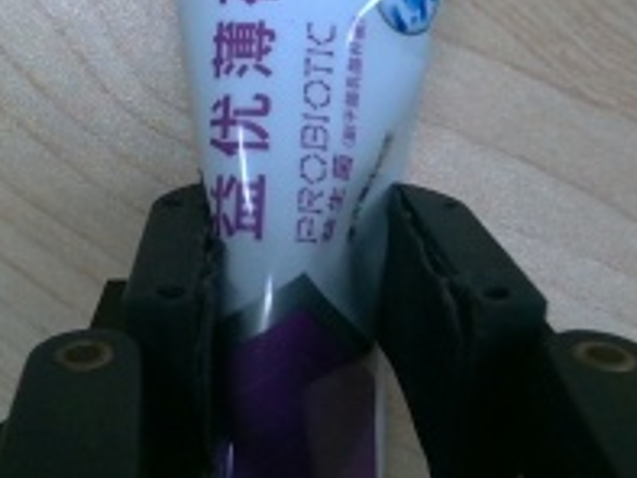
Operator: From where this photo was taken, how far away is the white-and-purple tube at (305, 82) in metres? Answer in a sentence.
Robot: Relative to the camera, the white-and-purple tube at (305, 82) sits at a depth of 0.081 metres.
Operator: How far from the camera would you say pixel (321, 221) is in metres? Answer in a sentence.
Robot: The distance between the lens and pixel (321, 221) is 0.084 metres.
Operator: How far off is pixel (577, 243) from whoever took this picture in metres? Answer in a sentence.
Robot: In camera coordinates, pixel (577, 243) has a depth of 0.120 metres.
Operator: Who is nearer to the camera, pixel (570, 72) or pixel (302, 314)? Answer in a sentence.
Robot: Of pixel (570, 72) and pixel (302, 314), nearest the camera position is pixel (302, 314).
